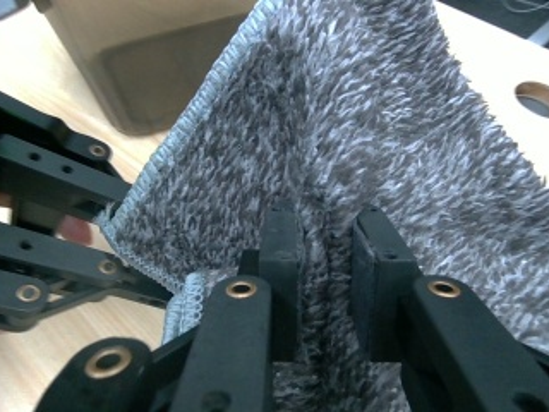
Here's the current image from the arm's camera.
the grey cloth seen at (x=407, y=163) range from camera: 4.7 inches
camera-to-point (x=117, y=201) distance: 5.8 inches
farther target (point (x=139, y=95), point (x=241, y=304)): point (x=139, y=95)
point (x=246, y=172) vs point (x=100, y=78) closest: point (x=246, y=172)
